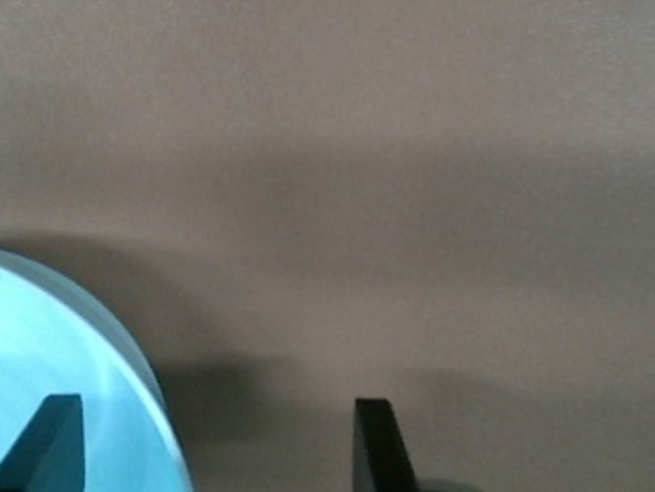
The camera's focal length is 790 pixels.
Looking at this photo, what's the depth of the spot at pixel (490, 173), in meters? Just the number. 0.180
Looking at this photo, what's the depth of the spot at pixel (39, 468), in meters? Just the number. 0.132
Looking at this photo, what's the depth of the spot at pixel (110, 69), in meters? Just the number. 0.169
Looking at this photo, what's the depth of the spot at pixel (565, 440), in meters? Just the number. 0.194
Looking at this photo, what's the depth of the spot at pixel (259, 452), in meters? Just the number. 0.189
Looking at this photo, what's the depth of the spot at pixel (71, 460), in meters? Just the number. 0.154
